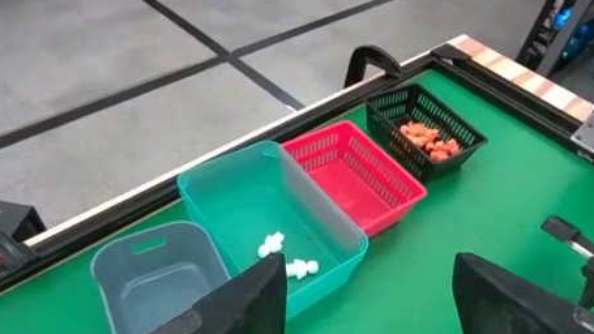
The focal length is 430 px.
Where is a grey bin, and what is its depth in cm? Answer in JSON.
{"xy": [158, 269], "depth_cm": 42.8}
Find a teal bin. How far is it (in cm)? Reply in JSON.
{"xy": [253, 197], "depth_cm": 51.8}
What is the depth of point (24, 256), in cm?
39.9
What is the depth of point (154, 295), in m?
0.416
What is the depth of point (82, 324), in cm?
38.9
